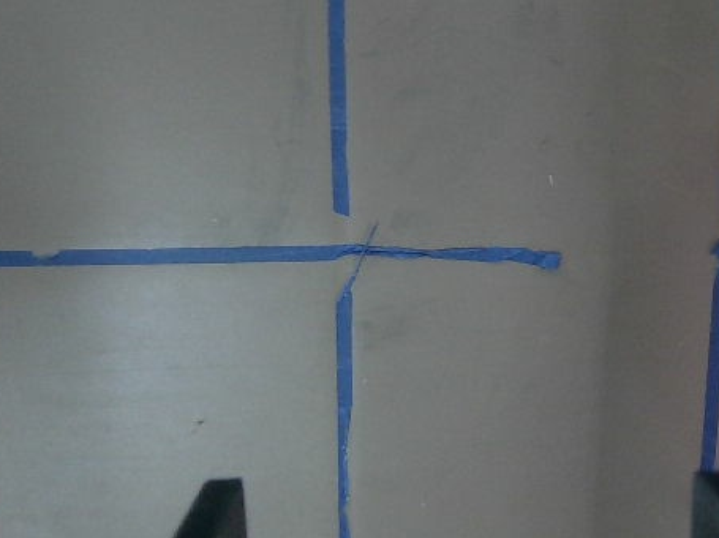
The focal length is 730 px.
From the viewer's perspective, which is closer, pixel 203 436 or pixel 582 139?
pixel 582 139

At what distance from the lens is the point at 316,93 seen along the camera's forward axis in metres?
0.432

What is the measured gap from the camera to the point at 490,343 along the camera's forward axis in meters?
0.463

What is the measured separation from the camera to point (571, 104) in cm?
42.7

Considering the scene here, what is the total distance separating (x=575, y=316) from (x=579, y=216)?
0.064 metres

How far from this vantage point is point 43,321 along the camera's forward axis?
471 mm

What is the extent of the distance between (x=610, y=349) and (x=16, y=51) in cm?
40.2

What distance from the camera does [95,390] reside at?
48.1cm

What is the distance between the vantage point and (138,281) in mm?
463

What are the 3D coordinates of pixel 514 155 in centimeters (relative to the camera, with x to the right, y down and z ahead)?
(9.3, -6.9, 43.5)

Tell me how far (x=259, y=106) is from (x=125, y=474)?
0.831ft

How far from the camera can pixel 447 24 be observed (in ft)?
1.375

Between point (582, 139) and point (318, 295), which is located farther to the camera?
point (318, 295)

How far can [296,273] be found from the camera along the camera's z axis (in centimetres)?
45.8

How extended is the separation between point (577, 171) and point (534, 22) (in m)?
0.092

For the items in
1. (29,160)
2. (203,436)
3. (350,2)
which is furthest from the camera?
(203,436)

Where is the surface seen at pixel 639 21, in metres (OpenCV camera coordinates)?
(0.164, -0.145, 0.414)

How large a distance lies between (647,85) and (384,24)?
6.30 inches

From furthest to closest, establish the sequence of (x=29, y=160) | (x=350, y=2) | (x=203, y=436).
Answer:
(x=203, y=436), (x=29, y=160), (x=350, y=2)

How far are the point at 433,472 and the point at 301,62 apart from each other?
274 mm

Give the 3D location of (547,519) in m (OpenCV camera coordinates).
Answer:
(0.125, 0.167, 0.490)

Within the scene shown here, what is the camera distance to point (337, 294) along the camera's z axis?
18.10 inches
